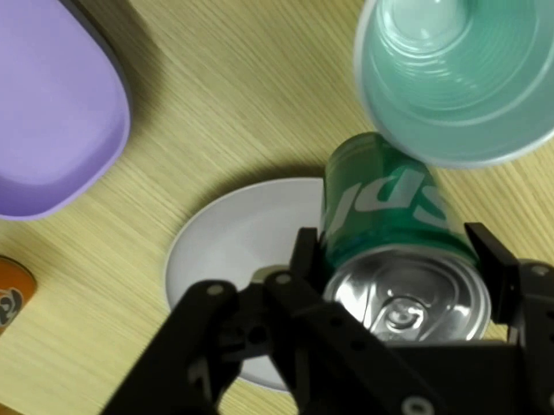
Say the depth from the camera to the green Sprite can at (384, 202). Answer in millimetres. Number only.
142
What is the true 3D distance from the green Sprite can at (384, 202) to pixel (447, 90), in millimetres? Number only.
109
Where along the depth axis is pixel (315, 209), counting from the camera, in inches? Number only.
13.0
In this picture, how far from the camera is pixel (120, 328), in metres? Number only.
0.446
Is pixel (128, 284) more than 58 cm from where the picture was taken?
no
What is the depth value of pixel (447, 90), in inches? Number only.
8.5
